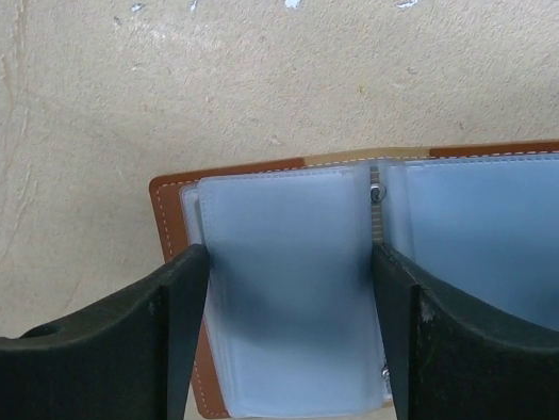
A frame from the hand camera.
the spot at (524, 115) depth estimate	13.3 cm
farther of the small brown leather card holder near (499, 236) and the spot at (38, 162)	The spot at (38, 162)
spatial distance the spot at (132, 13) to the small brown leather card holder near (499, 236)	14.3 cm
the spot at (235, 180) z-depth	14.1 cm
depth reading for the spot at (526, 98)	13.1 cm
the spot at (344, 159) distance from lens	14.5 cm
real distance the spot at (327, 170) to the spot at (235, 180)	3.1 cm
